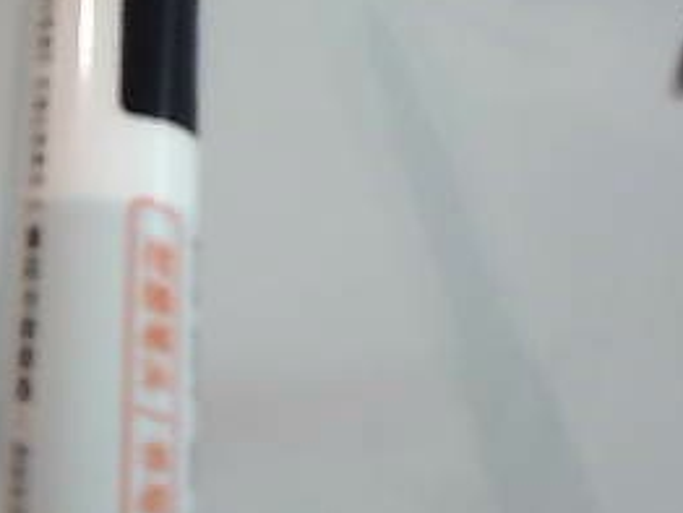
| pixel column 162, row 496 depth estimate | 9.2 centimetres |
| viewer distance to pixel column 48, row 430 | 8.9 centimetres |
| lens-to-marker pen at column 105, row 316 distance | 9.3 centimetres |
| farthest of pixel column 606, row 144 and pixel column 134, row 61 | pixel column 606, row 144 |
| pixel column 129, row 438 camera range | 9.1 centimetres |
